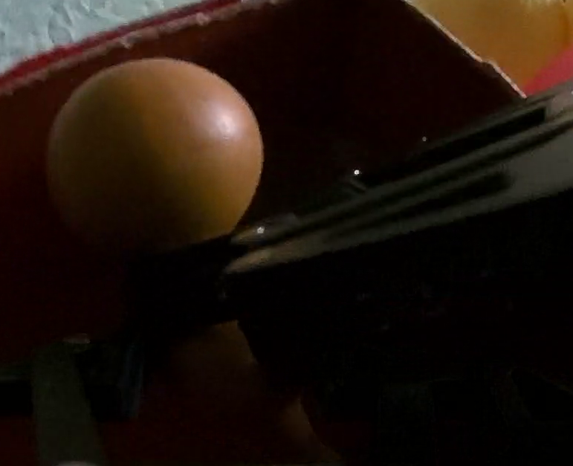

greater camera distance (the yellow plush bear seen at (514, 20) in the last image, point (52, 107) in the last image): yellow plush bear seen at (514, 20) in the last image
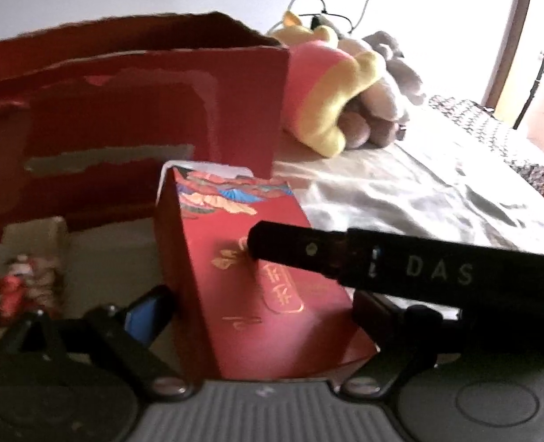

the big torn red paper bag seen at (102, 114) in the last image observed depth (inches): 7
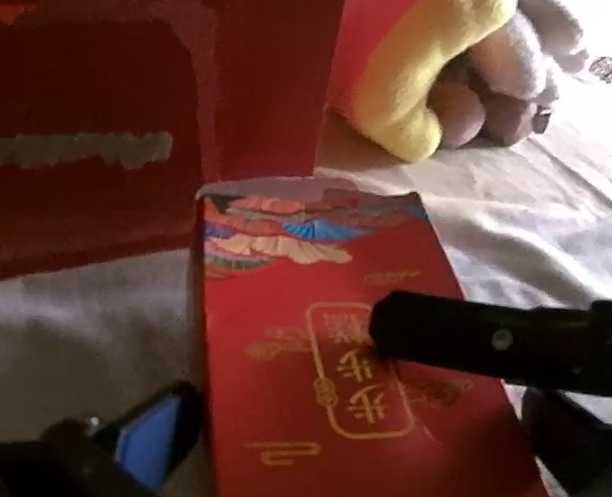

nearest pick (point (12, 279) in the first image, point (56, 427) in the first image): point (56, 427) in the first image
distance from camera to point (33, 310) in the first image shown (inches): 10
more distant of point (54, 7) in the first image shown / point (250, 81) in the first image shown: point (54, 7) in the first image shown
